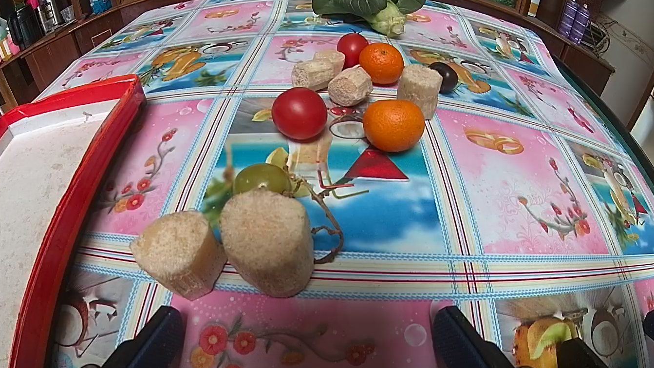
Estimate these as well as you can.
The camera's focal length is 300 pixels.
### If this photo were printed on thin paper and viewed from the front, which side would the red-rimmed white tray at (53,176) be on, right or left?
left

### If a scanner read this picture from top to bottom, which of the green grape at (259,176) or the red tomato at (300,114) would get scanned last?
the green grape

